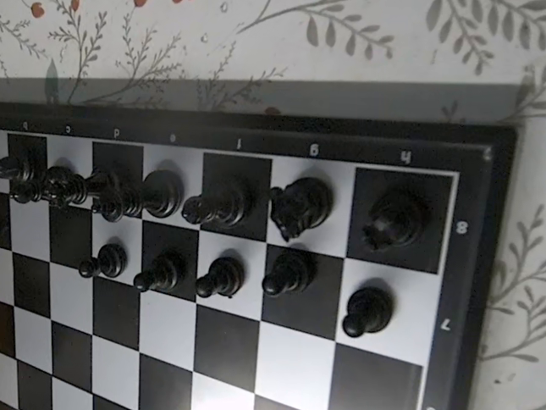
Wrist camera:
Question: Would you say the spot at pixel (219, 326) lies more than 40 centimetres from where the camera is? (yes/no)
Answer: no

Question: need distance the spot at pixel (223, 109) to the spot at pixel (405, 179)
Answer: 8.5 centimetres

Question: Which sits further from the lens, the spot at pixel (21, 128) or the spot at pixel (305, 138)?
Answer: the spot at pixel (21, 128)

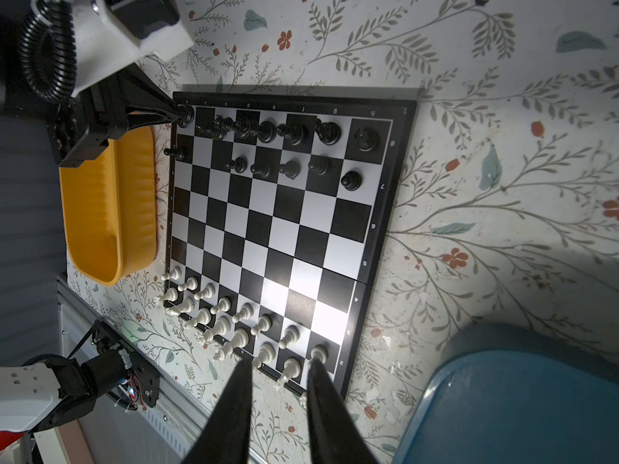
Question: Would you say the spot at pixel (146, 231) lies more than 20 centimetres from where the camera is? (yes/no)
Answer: yes

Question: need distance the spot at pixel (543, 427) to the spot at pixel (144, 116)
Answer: 40.4 centimetres

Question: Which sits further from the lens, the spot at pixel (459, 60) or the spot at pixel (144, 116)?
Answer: the spot at pixel (144, 116)

